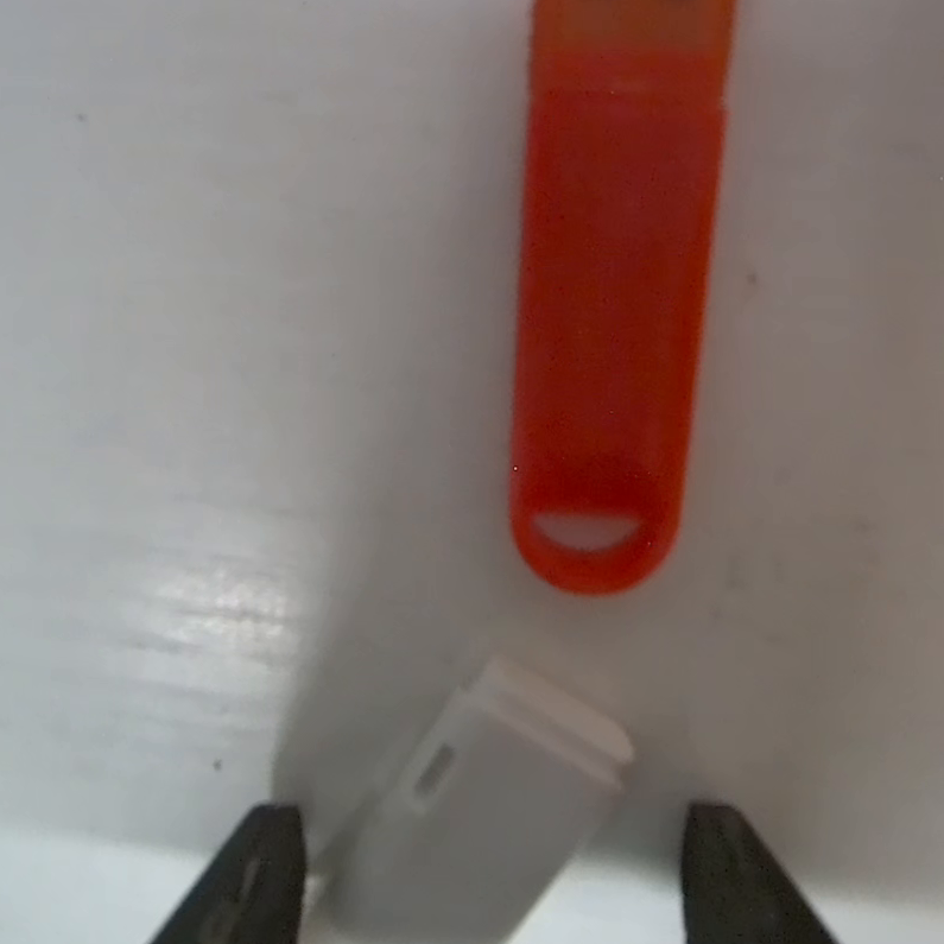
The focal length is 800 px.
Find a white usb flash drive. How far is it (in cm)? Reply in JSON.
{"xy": [466, 862], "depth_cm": 9.4}
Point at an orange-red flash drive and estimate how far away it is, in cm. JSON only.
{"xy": [621, 278], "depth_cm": 7.3}
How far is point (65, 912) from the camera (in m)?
0.097
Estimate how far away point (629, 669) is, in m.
0.087
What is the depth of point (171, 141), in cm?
7.2
